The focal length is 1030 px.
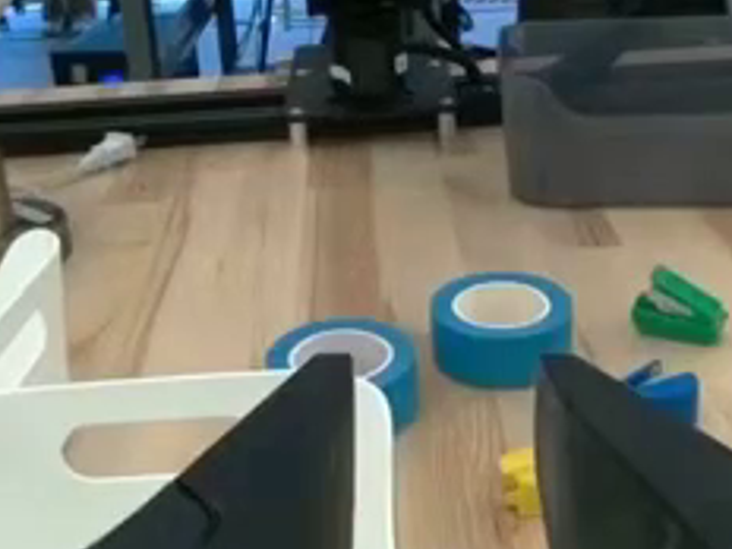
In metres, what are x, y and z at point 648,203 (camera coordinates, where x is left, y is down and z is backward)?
(-0.165, -0.042, -0.597)

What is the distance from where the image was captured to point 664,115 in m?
0.576

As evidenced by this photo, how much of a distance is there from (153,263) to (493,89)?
1.023ft

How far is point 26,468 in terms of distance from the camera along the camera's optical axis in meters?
0.302

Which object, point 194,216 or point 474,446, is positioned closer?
point 474,446

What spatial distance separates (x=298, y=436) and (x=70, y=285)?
0.487 metres

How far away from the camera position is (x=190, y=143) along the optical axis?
74.7cm

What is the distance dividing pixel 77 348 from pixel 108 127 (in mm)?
302

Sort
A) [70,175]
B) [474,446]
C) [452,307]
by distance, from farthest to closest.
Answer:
1. [70,175]
2. [452,307]
3. [474,446]

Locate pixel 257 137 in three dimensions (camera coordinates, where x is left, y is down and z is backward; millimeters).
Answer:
(80, -102, -749)

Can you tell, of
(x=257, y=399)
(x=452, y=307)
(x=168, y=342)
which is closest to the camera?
(x=257, y=399)

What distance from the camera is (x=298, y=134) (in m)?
0.734

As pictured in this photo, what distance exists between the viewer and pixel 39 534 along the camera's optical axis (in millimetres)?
312

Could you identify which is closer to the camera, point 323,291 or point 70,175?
point 323,291

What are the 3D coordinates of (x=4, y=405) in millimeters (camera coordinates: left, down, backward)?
(104, 37, -294)

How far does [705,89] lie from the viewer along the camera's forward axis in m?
0.597

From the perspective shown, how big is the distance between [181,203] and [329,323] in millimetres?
230

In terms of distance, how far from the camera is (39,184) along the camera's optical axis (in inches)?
27.16

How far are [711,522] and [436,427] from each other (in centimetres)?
34.5

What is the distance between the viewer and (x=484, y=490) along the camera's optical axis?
1.232 feet

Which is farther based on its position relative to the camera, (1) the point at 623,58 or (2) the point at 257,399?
(1) the point at 623,58

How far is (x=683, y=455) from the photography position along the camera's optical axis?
0.266ft

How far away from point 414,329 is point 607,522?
39.8 centimetres
